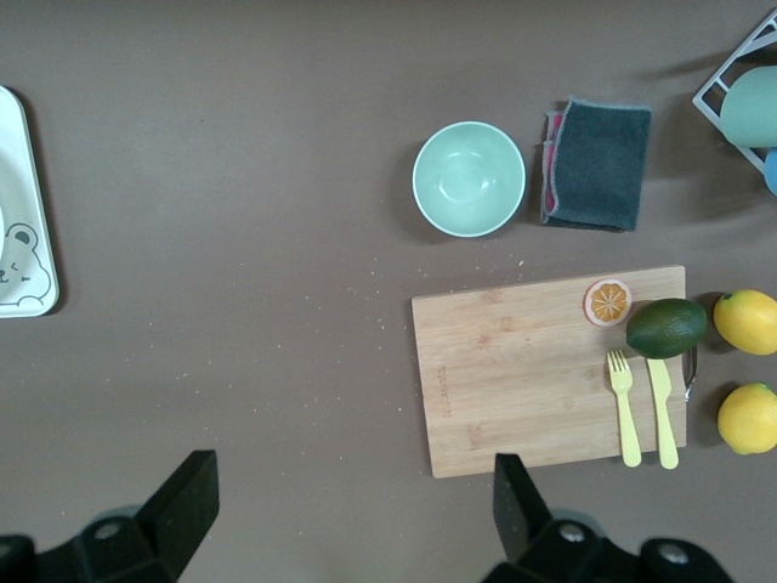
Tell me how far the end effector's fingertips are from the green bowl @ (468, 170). approx. 16.9 in
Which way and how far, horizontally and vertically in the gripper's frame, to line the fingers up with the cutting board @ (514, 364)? 6.5 in to the right, 3.0 in down
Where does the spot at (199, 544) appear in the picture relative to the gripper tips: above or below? below
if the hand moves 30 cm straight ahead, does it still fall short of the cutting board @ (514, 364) yes
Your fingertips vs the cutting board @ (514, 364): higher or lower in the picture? lower
